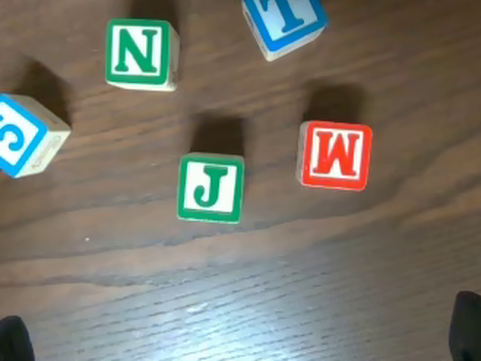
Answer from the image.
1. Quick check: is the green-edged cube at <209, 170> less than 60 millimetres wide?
Yes.
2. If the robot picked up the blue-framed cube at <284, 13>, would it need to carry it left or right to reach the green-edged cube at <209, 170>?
left
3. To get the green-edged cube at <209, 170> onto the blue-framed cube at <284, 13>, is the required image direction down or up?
up
